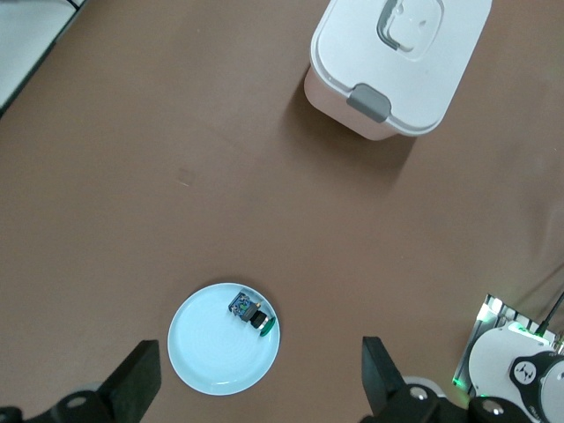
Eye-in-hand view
| distance from camera to pixel (443, 212) | 69.2 cm |
| distance from camera to pixel (298, 393) | 60.6 cm |
| distance from camera to pixel (209, 30) | 61.2 cm |
| distance from camera to pixel (250, 63) | 62.5 cm |
| distance from camera to pixel (419, 131) | 52.2 cm |
| distance from camera to pixel (380, 290) | 65.2 cm |
| Distance (pixel (419, 131), pixel (298, 393)) | 48.9 cm |
| pixel (267, 195) z-depth | 61.7 cm |
